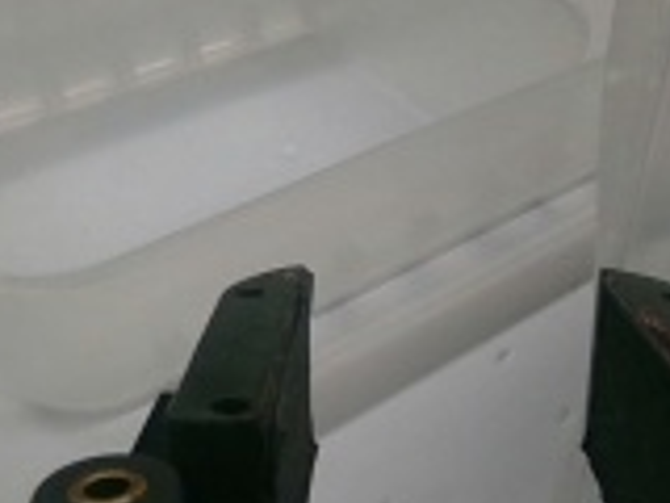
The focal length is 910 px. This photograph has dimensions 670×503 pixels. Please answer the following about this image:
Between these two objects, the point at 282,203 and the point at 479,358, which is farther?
the point at 479,358

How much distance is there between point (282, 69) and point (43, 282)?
16.8 centimetres

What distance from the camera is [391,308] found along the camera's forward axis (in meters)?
0.237

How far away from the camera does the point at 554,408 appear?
0.704 ft

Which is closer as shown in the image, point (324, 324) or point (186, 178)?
point (324, 324)

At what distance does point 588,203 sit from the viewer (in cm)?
27.3

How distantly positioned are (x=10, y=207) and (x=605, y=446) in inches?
8.04

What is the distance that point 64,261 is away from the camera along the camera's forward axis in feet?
0.805

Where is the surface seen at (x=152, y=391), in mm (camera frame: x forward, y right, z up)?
(209, -42, -32)

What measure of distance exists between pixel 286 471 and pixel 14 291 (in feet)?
0.333

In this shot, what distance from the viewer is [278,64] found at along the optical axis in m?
0.320

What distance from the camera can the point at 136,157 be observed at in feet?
0.917

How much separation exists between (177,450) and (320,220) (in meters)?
0.134

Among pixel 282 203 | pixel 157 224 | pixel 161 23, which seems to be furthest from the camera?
pixel 161 23

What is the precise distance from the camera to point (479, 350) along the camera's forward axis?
0.227 m

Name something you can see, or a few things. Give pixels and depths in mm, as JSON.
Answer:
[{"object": "tub", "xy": [169, 85], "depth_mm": 309}]

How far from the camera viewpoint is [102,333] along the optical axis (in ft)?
0.610

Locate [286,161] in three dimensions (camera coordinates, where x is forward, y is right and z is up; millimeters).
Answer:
(280, -15, 27)
